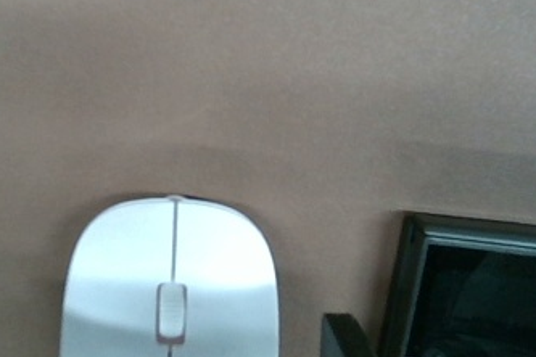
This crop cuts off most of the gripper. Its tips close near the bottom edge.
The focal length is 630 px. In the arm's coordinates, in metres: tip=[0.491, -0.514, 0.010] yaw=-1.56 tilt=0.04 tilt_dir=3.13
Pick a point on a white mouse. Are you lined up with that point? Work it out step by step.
White mouse: at (166, 356)
Going straight down, the gripper lands at: (138, 353)
Offset right in the image ≈ 0.008 m
Offset up in the image ≈ 0.003 m
Image right, in the arm's axes = (cos(yaw), sin(yaw)) = (cos(-1.56), sin(-1.56)) = (0.011, -1.000)
Image up, in the arm's axes = (-sin(yaw), cos(yaw)) = (1.000, 0.011)
Move = offset right * image right + offset up * image up = 0.008 * (0.011, -1.000) + 0.003 * (1.000, 0.011) = (0.003, -0.008) m
Goal = tip + move = (0.491, -0.514) + (0.003, -0.008) = (0.494, -0.522) m
Length of the move = sqrt(0.003^2 + (-0.008)^2) = 0.009 m
Lined up (within 0.02 m)? 0.009 < 0.02, so yes
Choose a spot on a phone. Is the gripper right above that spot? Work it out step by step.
Phone: at (533, 330)
Going straight down, the gripper lands at: (138, 353)
Offset right in the image ≈ 0.107 m
Offset up in the image ≈ 0.003 m
Image right, in the arm's axes = (cos(yaw), sin(yaw)) = (cos(-1.56), sin(-1.56)) = (0.011, -1.000)
Image up, in the arm's axes = (-sin(yaw), cos(yaw)) = (1.000, 0.011)
Move = offset right * image right + offset up * image up = 0.107 * (0.011, -1.000) + 0.003 * (1.000, 0.011) = (0.004, -0.107) m
Goal = tip + move = (0.491, -0.514) + (0.004, -0.107) = (0.495, -0.621) m
Length of the move = sqrt(0.004^2 + (-0.107)^2) = 0.107 m
Lined up (within 0.02 m)? 0.107 >= 0.02, so no
